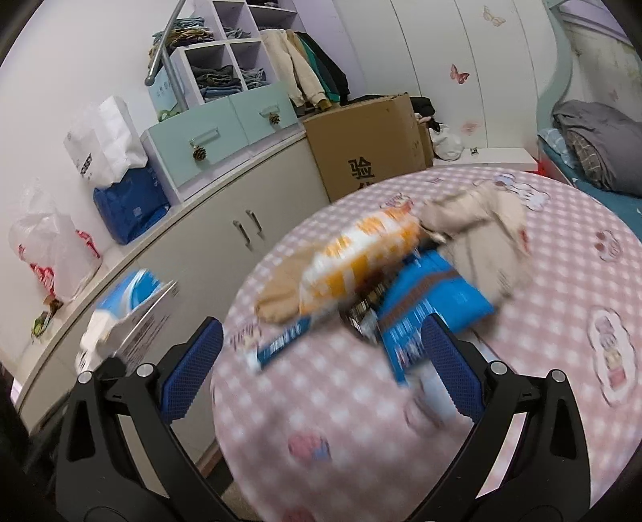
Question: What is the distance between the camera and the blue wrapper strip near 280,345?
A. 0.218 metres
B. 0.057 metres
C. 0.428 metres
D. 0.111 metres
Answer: A

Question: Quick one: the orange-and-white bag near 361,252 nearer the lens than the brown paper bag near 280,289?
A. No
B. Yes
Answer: B

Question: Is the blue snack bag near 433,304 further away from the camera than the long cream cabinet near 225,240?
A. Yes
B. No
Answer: B

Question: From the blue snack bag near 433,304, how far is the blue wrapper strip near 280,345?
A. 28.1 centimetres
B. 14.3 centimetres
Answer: B

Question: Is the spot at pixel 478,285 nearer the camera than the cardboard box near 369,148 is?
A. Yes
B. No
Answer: A

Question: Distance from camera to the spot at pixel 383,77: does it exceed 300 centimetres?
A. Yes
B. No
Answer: B

